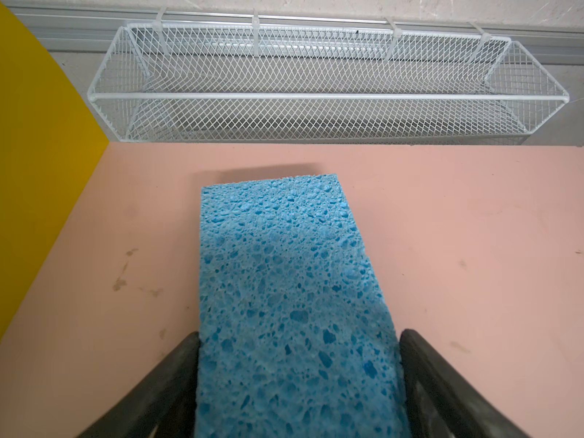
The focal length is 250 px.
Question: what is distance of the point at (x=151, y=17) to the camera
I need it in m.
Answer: Its depth is about 0.234 meters.

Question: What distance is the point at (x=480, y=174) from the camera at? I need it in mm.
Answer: The point at (x=480, y=174) sits about 164 millimeters away.

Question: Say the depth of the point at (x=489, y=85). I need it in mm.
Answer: The camera is 300 millimeters from the point at (x=489, y=85).

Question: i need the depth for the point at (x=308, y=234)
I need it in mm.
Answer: 108 millimeters or so.

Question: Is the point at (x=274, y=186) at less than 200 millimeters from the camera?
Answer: Yes.

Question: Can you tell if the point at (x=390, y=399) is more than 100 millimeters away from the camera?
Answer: No.

